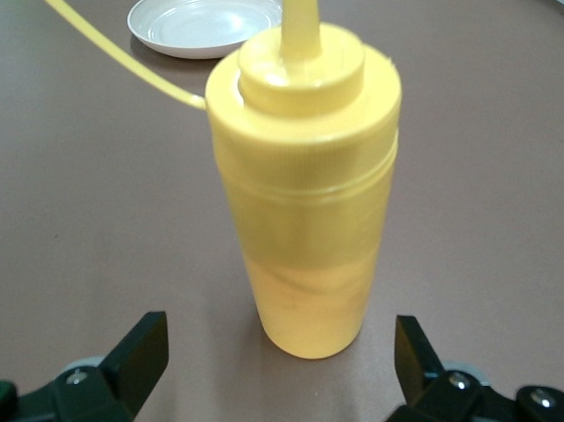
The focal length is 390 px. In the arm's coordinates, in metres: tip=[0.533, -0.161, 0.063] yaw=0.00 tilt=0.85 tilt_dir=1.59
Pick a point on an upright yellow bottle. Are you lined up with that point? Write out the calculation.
Upright yellow bottle: at (303, 192)
Going straight down, the gripper lands at: (293, 371)
Offset right in the image ≈ 0.011 m
Offset up in the image ≈ 0.008 m
Image right, in the arm's axes = (cos(yaw), sin(yaw)) = (cos(0.00), sin(0.00)) = (1.000, 0.000)
Image up, in the arm's axes = (-sin(yaw), cos(yaw)) = (0.000, 1.000)
Move = offset right × image right + offset up × image up = 0.011 × (1.000, 0.000) + 0.008 × (0.000, 1.000) = (0.011, 0.008) m
New position = tip + move = (0.533, -0.161) + (0.011, 0.008) = (0.544, -0.153) m
Distance to move = √(0.011² + 0.008²) = 0.014 m
Lined up (within 0.02 m)? 0.014 < 0.02, so yes
